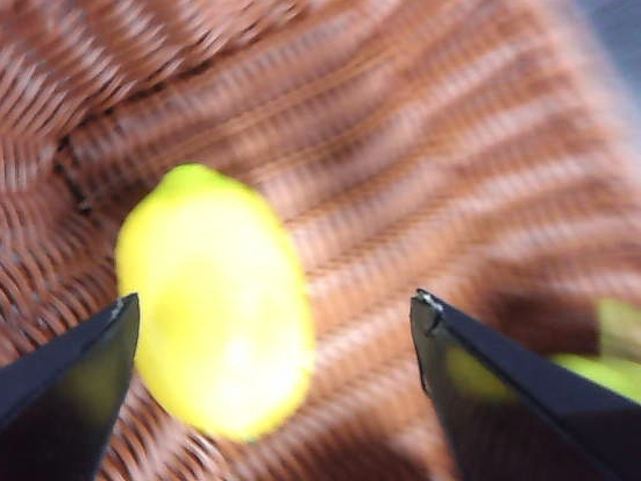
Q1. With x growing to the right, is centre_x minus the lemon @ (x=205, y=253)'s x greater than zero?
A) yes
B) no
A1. A

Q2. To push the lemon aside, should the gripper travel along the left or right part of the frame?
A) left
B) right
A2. A

